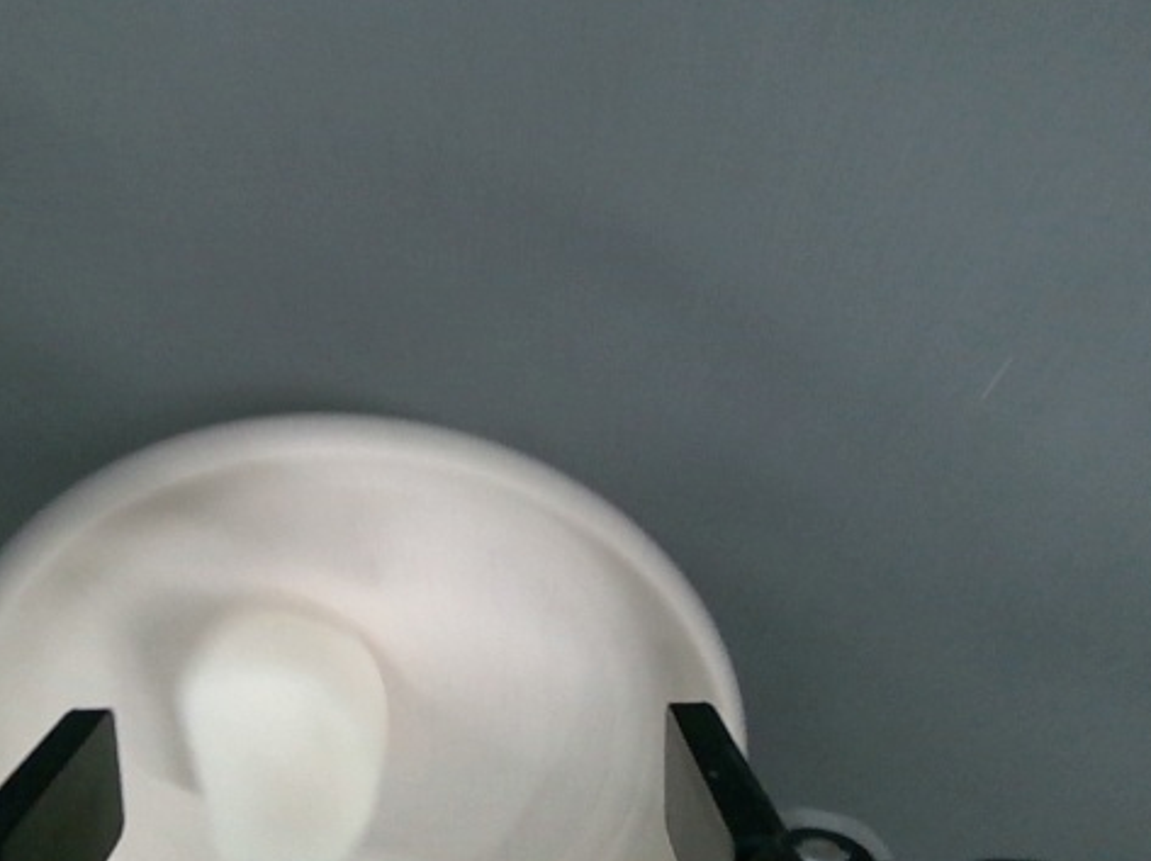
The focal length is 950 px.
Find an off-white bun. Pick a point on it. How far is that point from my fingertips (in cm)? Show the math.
Where the fingertips would meet: pixel (396, 768), depth ≈ 16.4 cm
Off-white bun: pixel (276, 743), depth ≈ 25.0 cm
Forward = object depth − fingertip depth = 25.0 − 16.4 = 8.6 cm
Right of the fingertips ≈ -3.7 cm
Down from the fingertips ≈ 2.6 cm
Total distance = √(forward² + right² + down²) = √(8.6² + (-3.7)² + 2.6²) = 9.7 cm
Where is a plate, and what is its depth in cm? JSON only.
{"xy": [521, 521], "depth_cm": 23.1}
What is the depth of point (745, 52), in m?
0.207
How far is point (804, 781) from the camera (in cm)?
26.5
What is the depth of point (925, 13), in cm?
20.4
